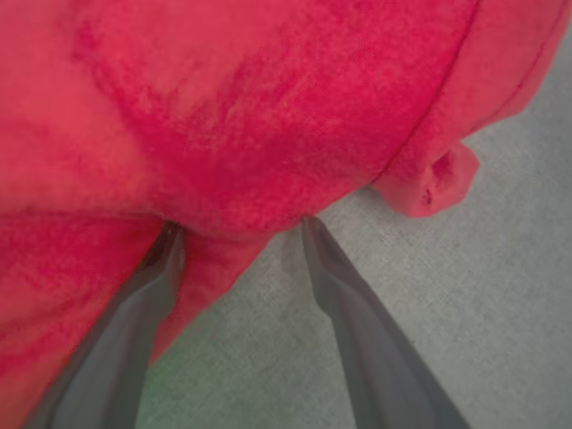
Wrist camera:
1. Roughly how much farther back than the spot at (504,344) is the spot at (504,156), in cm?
2.3 centimetres
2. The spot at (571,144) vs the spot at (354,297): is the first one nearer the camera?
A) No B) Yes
A
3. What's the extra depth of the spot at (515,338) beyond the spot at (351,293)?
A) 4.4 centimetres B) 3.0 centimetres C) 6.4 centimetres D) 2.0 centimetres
C
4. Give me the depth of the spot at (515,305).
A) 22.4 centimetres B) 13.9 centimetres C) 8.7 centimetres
B
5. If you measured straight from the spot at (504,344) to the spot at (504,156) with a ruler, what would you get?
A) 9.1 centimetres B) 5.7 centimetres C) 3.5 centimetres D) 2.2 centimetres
A
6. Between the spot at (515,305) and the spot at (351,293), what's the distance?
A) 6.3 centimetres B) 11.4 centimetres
B
